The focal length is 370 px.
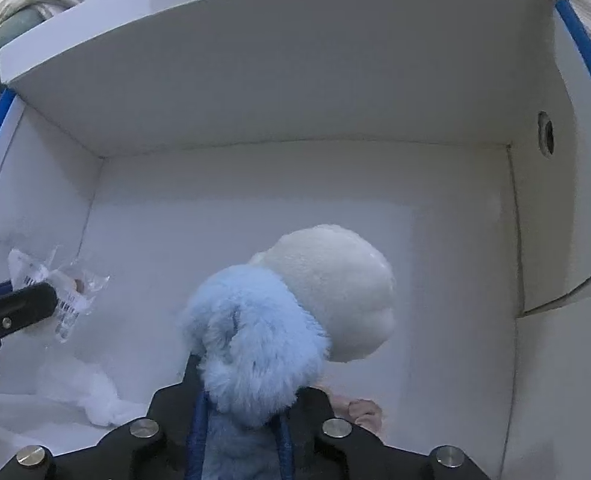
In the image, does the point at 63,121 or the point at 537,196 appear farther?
the point at 63,121

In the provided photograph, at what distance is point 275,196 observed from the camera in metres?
0.24

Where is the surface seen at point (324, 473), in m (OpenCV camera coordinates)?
(0.008, 0.048, 0.066)

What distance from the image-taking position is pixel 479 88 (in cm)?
17.1

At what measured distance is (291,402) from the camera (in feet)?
0.29

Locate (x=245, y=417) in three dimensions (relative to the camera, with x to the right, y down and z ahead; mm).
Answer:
(-11, 44, 84)

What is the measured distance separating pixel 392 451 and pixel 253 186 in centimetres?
19.7

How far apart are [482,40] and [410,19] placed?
0.120 feet

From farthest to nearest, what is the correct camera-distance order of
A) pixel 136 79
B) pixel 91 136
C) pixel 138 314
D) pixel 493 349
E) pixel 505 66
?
pixel 91 136
pixel 138 314
pixel 136 79
pixel 493 349
pixel 505 66

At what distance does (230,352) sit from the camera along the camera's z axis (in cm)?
9.2

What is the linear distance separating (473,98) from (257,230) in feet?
0.51

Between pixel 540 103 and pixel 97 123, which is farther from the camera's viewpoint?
pixel 97 123

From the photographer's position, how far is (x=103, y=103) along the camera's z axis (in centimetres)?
21.9

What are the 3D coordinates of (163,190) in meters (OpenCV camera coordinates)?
(-0.098, -0.038, 0.265)

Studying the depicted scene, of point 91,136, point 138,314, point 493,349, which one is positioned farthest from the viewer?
point 91,136

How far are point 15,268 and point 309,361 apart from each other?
0.16m

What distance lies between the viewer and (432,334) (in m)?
0.19

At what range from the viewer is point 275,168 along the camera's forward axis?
0.24 meters

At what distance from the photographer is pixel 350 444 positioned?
0.07 meters

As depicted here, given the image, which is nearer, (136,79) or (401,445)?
(401,445)

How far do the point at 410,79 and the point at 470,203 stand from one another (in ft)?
0.26

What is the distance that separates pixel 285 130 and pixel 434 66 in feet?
0.35

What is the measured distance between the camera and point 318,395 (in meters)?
0.09
